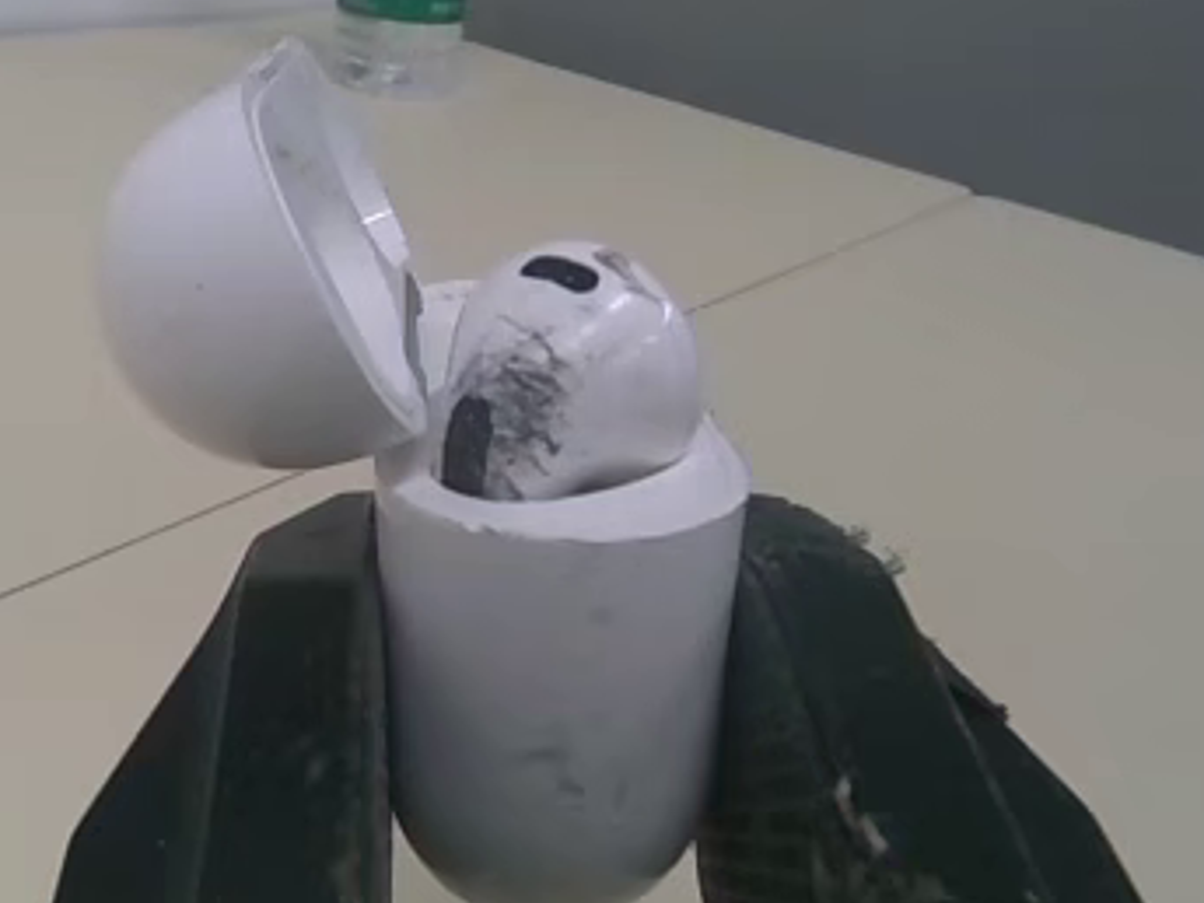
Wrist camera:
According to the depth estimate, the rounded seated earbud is 6.9 cm from the camera.
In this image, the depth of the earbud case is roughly 7.2 cm.
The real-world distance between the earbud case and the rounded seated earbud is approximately 1.8 cm.
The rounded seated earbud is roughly 1.3 cm across.
